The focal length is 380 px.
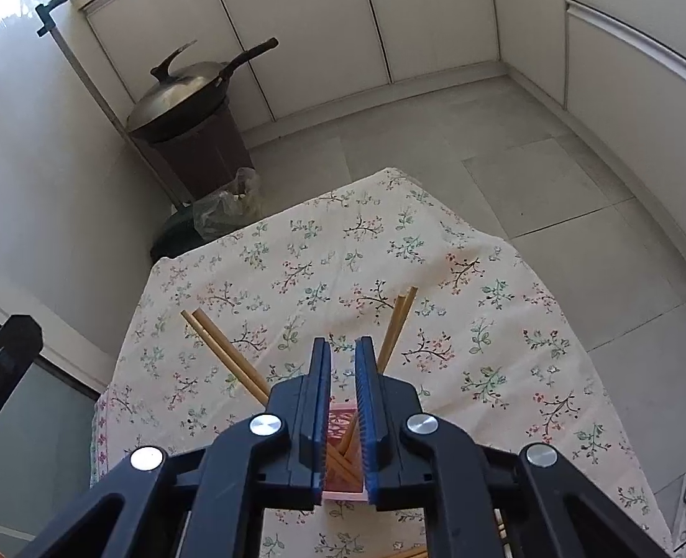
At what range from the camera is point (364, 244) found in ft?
1.65

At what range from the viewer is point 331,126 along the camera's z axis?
123.2cm

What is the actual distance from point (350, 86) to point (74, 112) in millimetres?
839

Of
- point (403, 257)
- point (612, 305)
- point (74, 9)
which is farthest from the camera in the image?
point (74, 9)

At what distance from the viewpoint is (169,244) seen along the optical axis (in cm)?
96.8

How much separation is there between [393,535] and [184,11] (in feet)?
4.02

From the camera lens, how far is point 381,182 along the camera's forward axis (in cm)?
56.6

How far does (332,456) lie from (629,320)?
0.62 meters

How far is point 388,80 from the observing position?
1.12 meters

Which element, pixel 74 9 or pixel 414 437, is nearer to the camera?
pixel 414 437

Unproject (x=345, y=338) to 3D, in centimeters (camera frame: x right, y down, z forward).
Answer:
(0.2, 6.8, 43.6)

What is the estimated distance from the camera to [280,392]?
9.6cm

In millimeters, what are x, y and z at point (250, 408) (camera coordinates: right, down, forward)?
(-106, 149, 413)

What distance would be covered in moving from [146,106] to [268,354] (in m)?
0.75

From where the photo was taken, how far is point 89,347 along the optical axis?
0.53 m

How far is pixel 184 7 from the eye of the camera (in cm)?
81.4

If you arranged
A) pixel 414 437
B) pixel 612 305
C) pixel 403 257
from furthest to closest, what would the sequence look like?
pixel 612 305, pixel 403 257, pixel 414 437

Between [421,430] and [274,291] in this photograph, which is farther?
[274,291]

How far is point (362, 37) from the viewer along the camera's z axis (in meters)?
0.99

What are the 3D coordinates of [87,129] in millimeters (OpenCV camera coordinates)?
(-660, -374, 770)

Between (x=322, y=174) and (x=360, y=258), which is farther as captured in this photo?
(x=322, y=174)

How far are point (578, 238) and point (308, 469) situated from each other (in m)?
0.83

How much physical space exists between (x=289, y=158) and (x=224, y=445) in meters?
1.19
